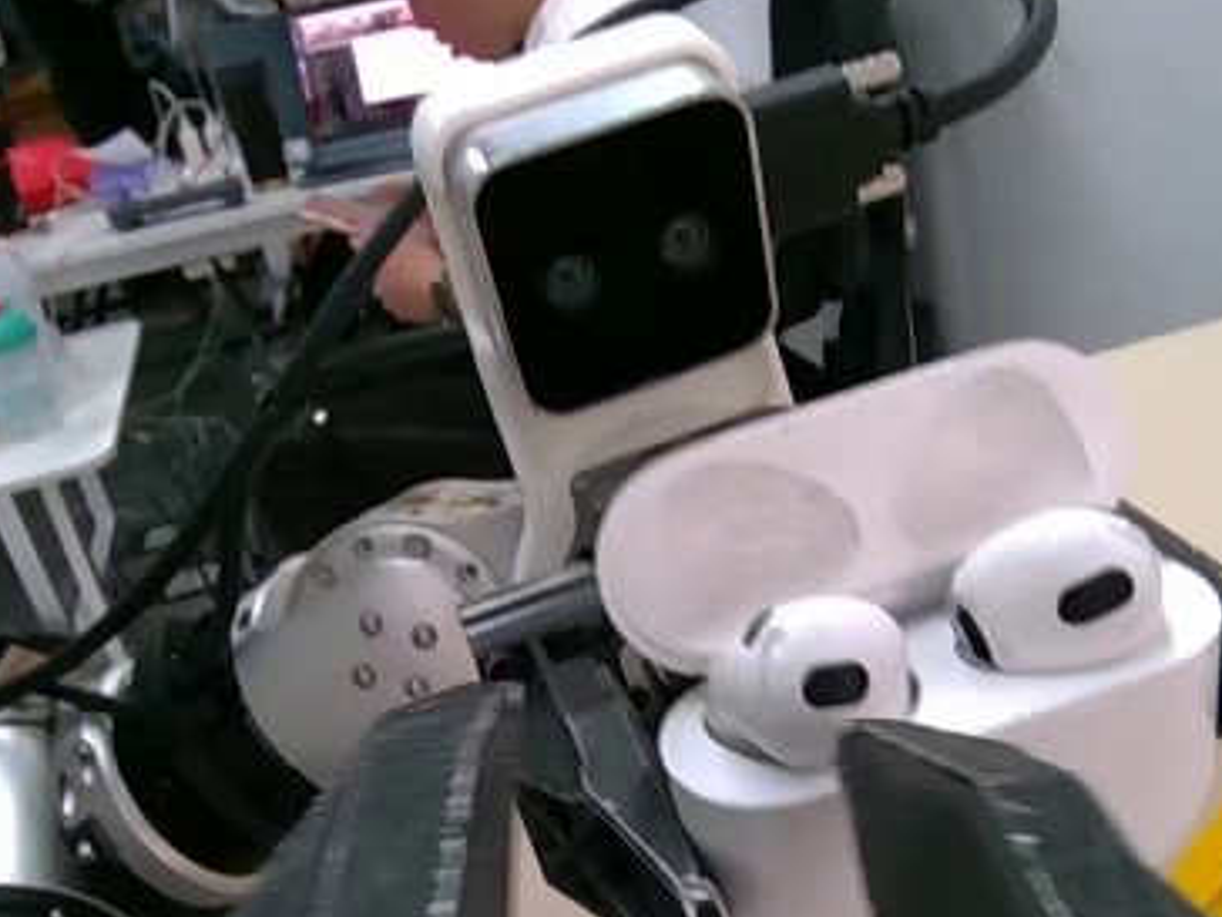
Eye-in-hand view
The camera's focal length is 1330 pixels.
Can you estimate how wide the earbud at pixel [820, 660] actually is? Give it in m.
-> 0.023 m
